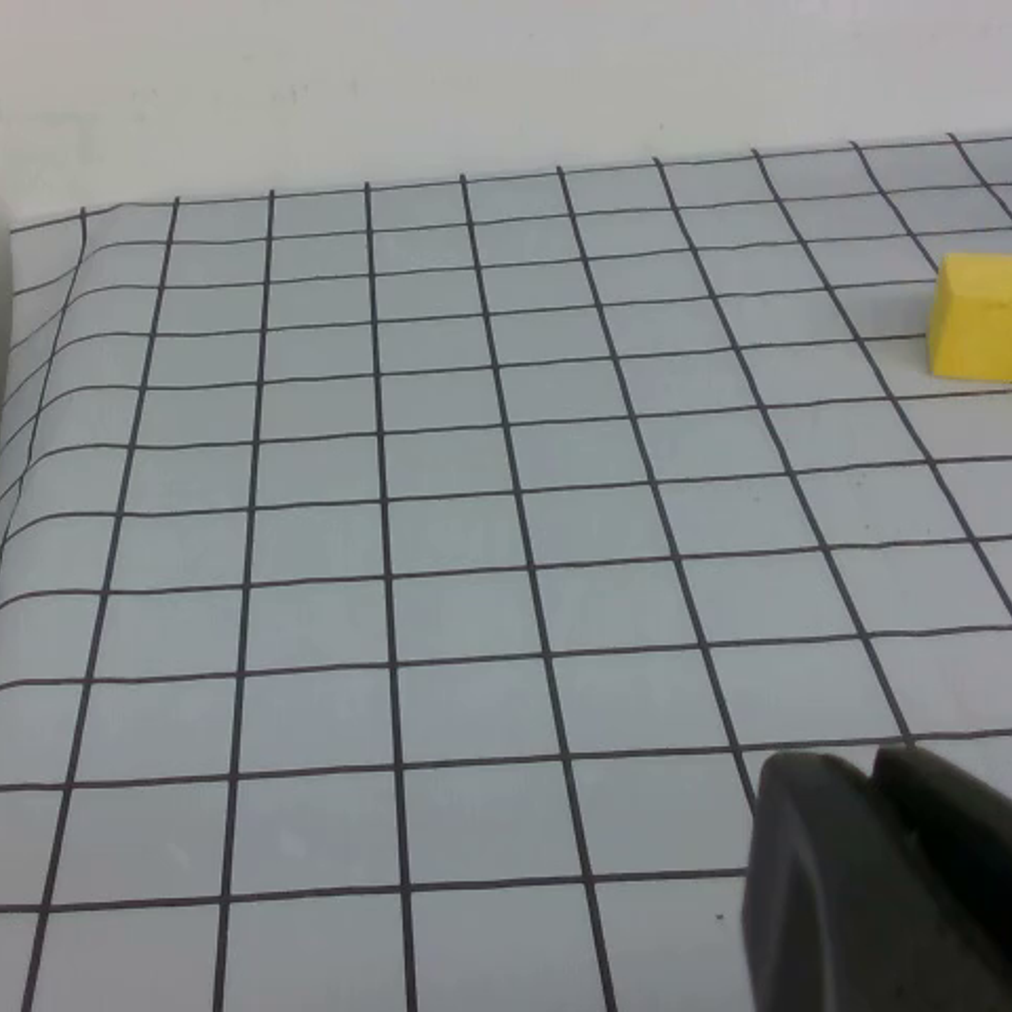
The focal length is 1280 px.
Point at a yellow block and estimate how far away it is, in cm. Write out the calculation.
Pixel: (981, 327)
Edges: (981, 256), (981, 378)
Size in pixels = 378 − 256 = 122 px
Real size ≈ 5.1 cm
Distance from the camera = focal length × real size ÷ size in pixels = 1280 × 5.1 ÷ 122 = 53.5 cm
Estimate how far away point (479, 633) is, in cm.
44.0
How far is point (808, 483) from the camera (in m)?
0.494
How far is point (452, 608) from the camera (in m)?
0.449
